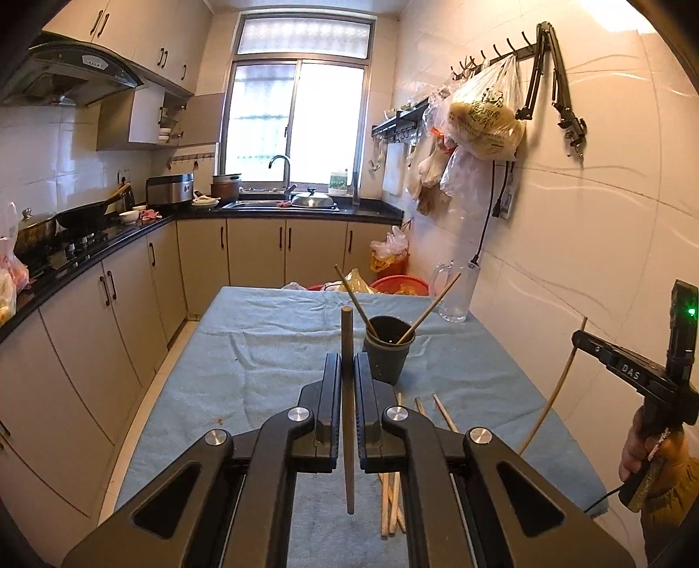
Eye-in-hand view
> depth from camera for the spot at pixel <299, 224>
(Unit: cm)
155.9 centimetres.
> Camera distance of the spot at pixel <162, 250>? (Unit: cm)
126.8 centimetres.
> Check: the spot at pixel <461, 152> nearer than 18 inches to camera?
No.
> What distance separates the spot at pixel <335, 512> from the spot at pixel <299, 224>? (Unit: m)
1.507 metres.
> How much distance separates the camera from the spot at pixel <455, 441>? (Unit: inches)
2.4 inches.
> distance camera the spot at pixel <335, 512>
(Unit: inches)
9.0 inches.
